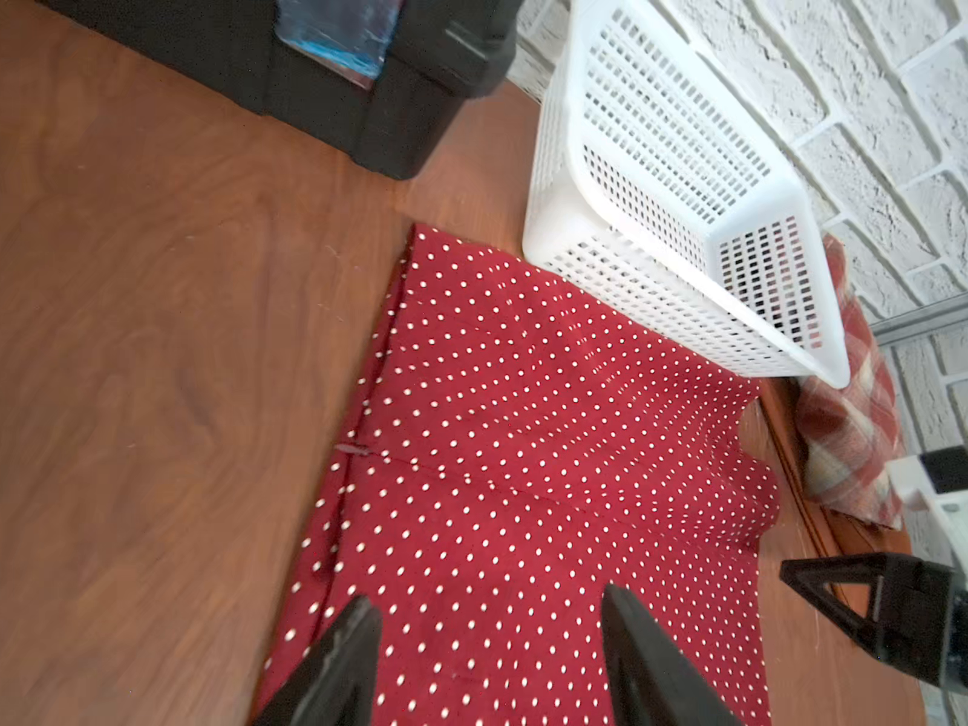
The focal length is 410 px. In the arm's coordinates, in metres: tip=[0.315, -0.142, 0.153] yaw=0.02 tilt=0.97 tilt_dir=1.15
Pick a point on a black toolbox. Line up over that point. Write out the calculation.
Black toolbox: at (453, 43)
Where the gripper would land: (353, 570)
Gap right in the image ≈ -0.006 m (as if seen from straight overhead; perspective puts the point's pixel right of the landing spot)
Gap up in the image ≈ 0.219 m
Image right, in the arm's axes = (cos(yaw), sin(yaw)) = (cos(0.02), sin(0.02)) = (1.000, 0.020)
Image up, in the arm's axes = (-sin(yaw), cos(yaw)) = (-0.020, 1.000)
Move = gap right · image right + gap up · image up = -0.006 · (1.000, 0.020) + 0.219 · (-0.020, 1.000) = (-0.010, 0.219) m
Target = tip + move = (0.315, -0.142) + (-0.010, 0.219) = (0.305, 0.077) m
Length of the move = √((-0.010)² + 0.219²) = 0.219 m
Lined up before the move (within 0.02 m)? 0.219 ≥ 0.02, so no
